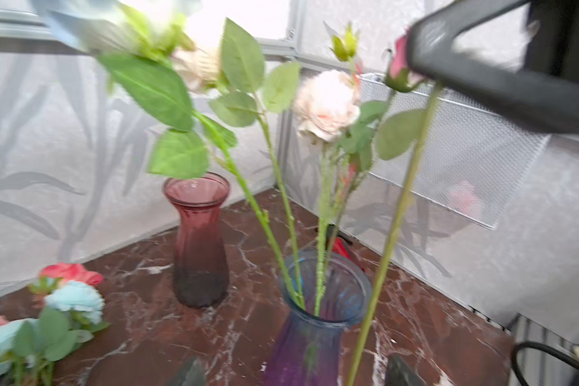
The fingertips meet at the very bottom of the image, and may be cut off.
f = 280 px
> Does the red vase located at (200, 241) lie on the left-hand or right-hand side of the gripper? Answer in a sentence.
Relative to the end effector, the red vase located at (200, 241) falls on the left.
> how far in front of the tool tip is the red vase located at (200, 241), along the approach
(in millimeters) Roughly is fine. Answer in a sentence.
Along the gripper's pointing direction, the red vase located at (200, 241) lies ahead of the fingertips by 322 millimeters.
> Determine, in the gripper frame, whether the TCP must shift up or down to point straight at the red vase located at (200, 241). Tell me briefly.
Shift down.
